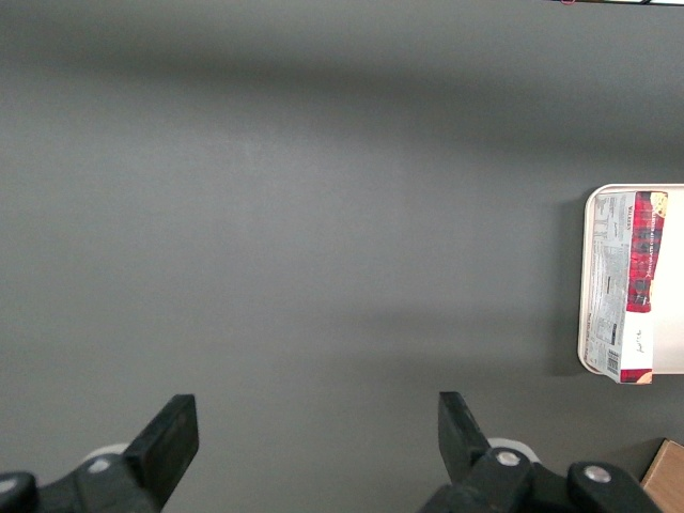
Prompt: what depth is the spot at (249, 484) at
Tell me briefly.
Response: Estimated at 61.0 centimeters.

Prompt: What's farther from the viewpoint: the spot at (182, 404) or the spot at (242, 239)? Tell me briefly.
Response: The spot at (242, 239) is more distant.

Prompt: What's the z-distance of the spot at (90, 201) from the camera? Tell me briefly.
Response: The camera is 55.6 centimeters from the spot at (90, 201).

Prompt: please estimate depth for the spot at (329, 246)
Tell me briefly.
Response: Around 57.0 centimeters.

